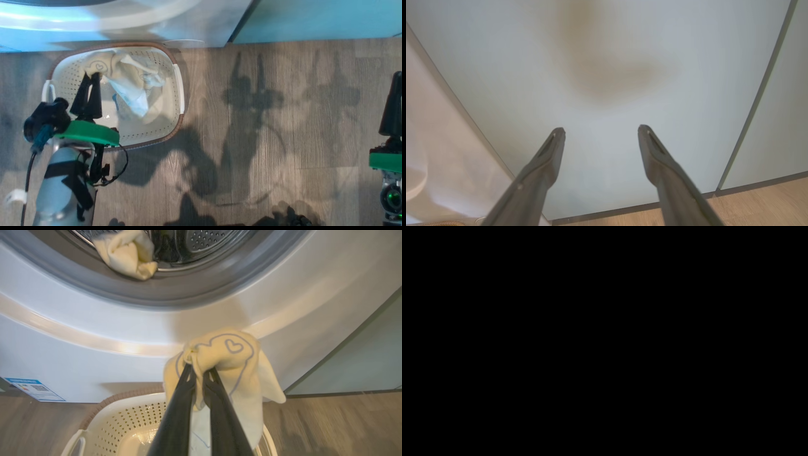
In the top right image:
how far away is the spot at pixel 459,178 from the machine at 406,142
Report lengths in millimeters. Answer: Roughly 98 mm.
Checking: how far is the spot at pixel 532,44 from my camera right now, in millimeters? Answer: Roughly 184 mm.
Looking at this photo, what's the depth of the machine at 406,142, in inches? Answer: Roughly 10.1 in.
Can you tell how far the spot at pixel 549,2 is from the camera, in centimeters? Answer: Roughly 16.4 cm.
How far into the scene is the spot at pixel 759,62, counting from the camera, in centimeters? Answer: Roughly 23.9 cm.
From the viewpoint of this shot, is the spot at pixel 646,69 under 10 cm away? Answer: Nope.
